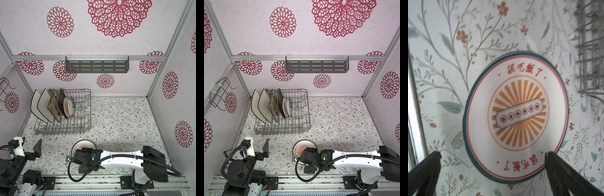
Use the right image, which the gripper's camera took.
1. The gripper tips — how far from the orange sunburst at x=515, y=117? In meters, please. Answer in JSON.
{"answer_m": 0.088}
